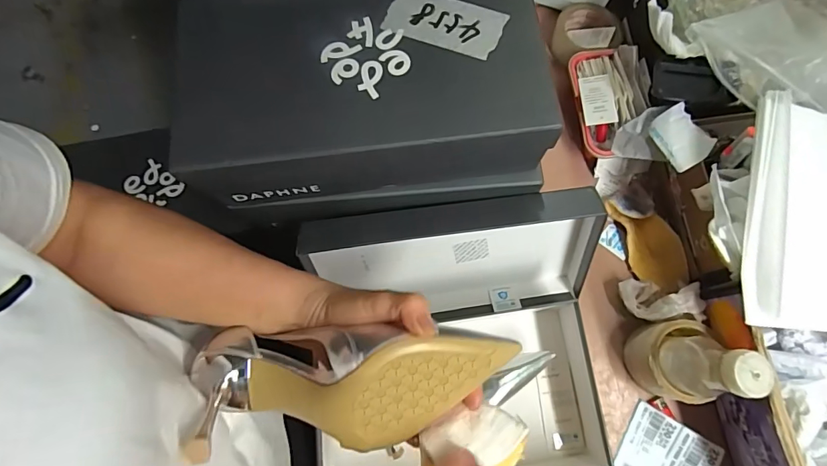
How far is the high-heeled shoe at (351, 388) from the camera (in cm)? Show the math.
Opposite edges: (190, 372), (521, 351)
True size across the view ≈ 22.4 cm
Size in pixels = √((521 − 190)² + (372 − 351)²) = 332 px
Focal length ≈ 450 px
Distance from the camera = focal length × true size / size in pixels = 450 × 22.4 / 332 = 30.4 cm
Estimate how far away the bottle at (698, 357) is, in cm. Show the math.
Opposite edges: (624, 345), (774, 383)
True size across the view ≈ 16.9 cm
Size in pixels = √((774 − 624)² + (383 − 345)²) = 155 px
Distance from the camera = focal length × true size / size in pixels = 450 × 16.9 / 155 = 49.1 cm
